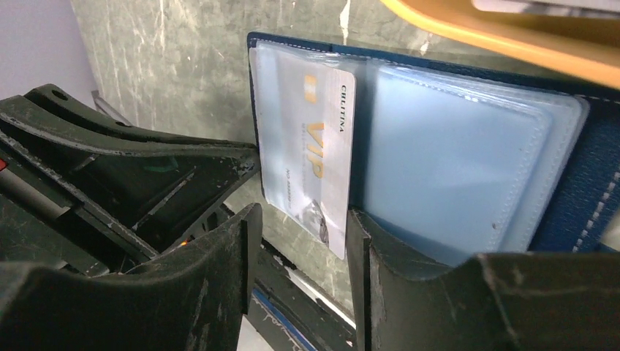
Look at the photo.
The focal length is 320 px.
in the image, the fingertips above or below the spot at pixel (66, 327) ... above
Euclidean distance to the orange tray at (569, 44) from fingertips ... 12 centimetres
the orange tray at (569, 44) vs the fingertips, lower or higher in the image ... higher
